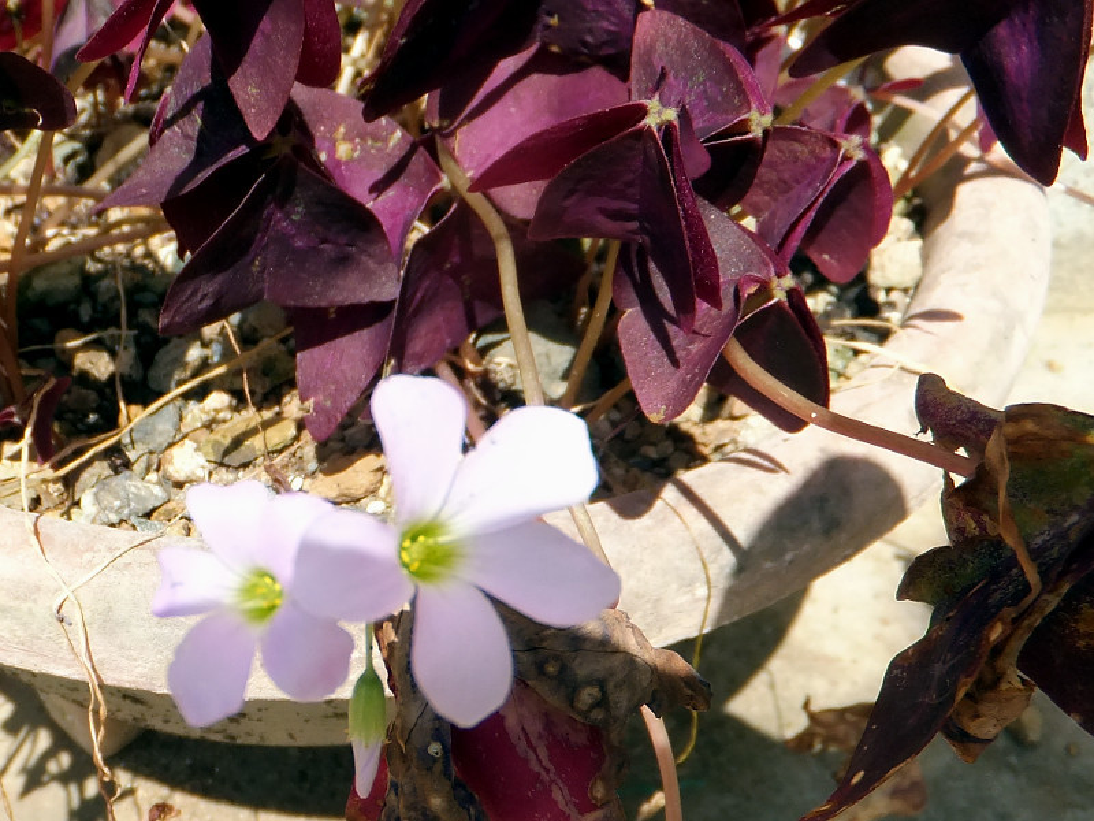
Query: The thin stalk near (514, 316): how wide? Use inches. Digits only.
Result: 0.1
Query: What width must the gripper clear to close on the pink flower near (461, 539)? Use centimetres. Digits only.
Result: 2.7
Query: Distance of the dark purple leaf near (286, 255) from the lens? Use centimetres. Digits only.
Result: 20.7
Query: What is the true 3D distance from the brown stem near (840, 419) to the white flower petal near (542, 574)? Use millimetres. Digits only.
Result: 66
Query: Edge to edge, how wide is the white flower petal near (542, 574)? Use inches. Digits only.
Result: 0.3
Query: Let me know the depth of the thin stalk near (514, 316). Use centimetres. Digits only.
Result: 20.1
